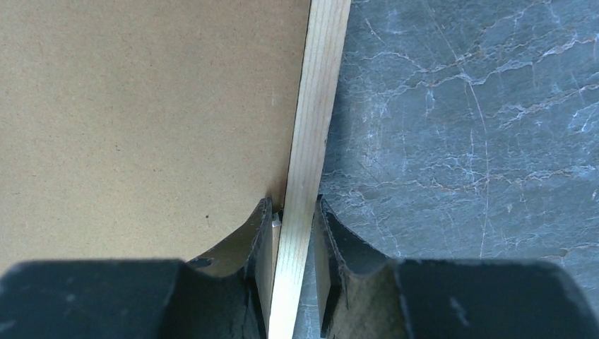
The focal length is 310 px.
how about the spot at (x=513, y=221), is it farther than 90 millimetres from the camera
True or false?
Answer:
True.
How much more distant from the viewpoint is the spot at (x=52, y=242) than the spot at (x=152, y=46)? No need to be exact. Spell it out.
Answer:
Thirty-nine millimetres.
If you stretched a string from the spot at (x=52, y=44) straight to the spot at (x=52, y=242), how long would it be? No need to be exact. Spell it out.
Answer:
One hundred seven millimetres.
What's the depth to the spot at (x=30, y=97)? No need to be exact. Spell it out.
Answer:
One hundred forty-one millimetres.
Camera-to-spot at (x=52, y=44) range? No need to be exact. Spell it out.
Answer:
One hundred thirty-three millimetres.
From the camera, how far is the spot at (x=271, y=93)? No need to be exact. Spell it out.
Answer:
One hundred thirty-six millimetres.
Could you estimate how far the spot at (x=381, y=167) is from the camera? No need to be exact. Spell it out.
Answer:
One hundred fifty-four millimetres.
